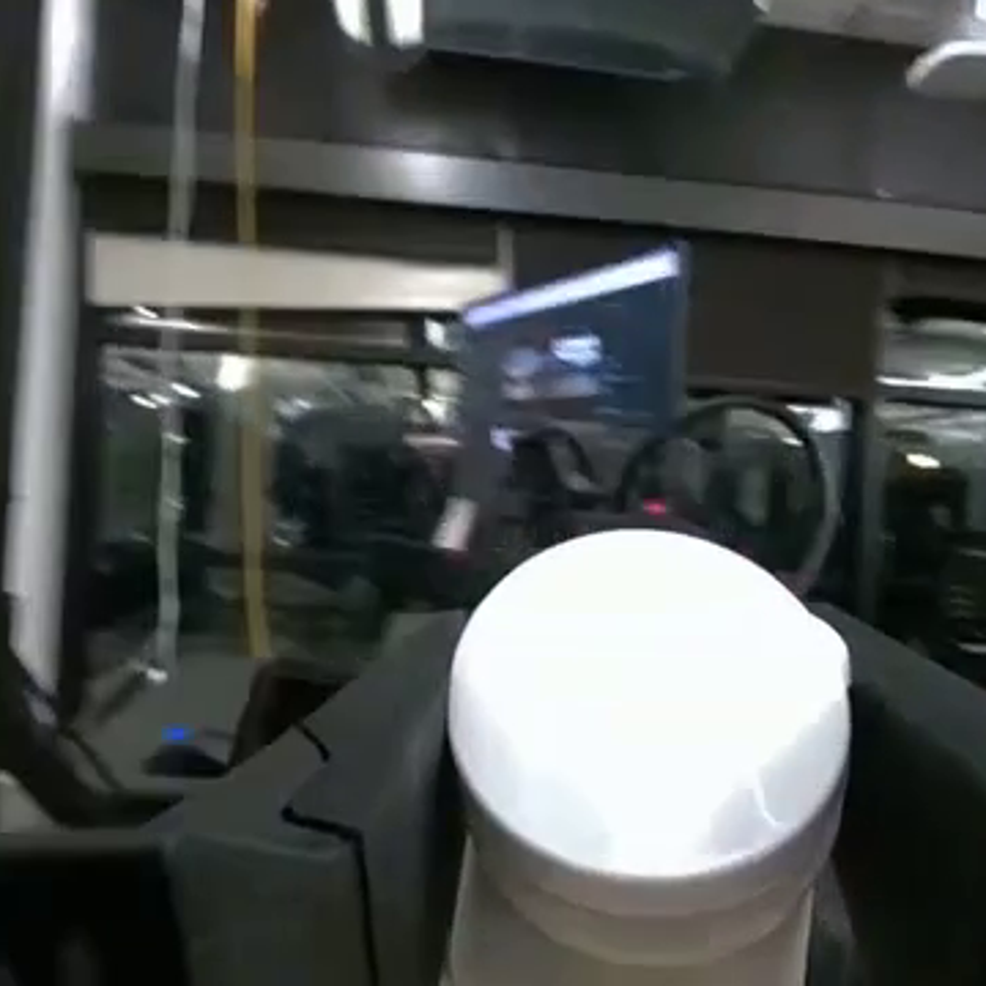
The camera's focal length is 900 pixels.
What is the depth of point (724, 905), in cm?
8.0
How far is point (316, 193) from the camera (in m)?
3.190
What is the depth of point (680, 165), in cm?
323.4
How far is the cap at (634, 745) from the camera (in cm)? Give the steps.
Actual size ≈ 3.7 cm
Endpoints: (451, 737), (845, 755)
Size in the image = √((845 − 451)² + (755 − 737)²) = 394 px
Depth = focal length × actual size / size in the image = 900 × 3.7 / 394 = 8.5 cm
